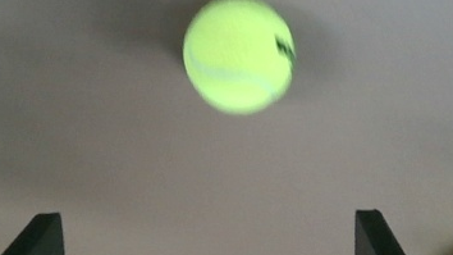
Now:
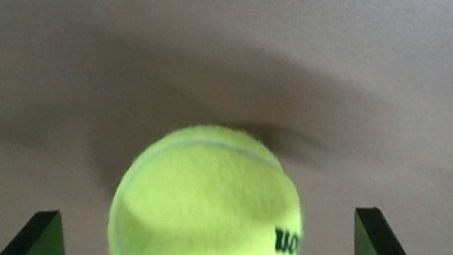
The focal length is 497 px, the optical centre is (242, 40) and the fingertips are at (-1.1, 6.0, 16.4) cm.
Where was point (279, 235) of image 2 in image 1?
[280, 39]
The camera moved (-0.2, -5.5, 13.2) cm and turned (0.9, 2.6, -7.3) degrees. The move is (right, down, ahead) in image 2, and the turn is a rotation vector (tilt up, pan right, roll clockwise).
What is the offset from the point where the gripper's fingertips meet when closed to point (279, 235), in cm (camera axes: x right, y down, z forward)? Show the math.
In image 1: (280, 39)
Lens distortion: small
With the camera's turn undone = (280, 39) rotated by (-0.9, -2.6, 7.3) degrees = (257, 50)
Disparity in y = 50 - 235 = -185 px
Pixels from centre = 50 - 40 = 10 px
Depth = (focal length · move down - pixels from centre · move ahead) / disparity = (497 · (-5.5) - 10 · 13.2) / (-185) = (-2733.5 - 132) / (-185) = -2865.5 / (-185) = 15.5 cm
Right of the camera = (x - centre x) · depth / focal length = (279 - 242) · 15.5 / 497 = 1.2 cm
Down from the camera = (y - centre y) · depth / focal length = (235 - 40) · 15.5 / 497 = 6.1 cm
Offset = (right, down, depth) - fingertips = (1.2, 6.1, 15.5) - (-1.1, 6.0, 16.4) = (2.3, 0.1, -0.9) cm
Is that point where the fingertips would close? maybe
